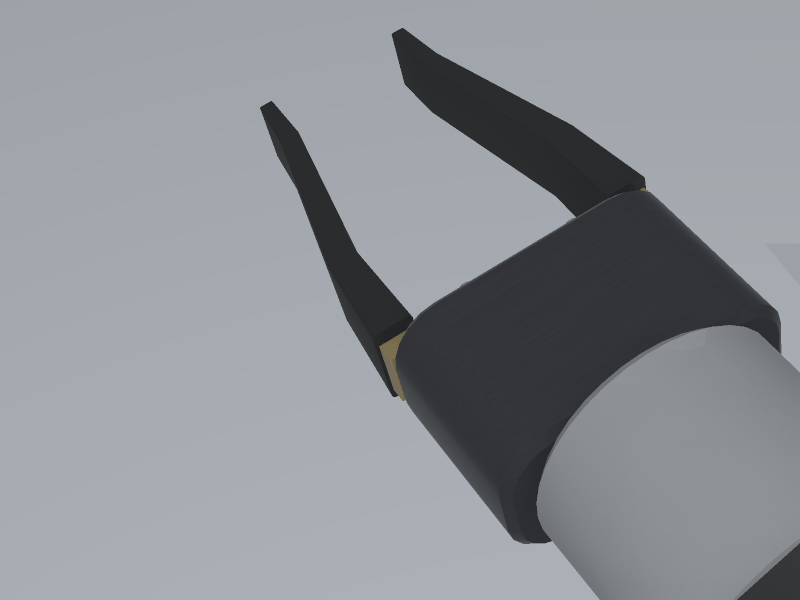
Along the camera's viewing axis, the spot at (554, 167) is 18.6 inches out.
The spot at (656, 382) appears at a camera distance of 14.9 inches.
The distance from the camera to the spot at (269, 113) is 19.6 inches.
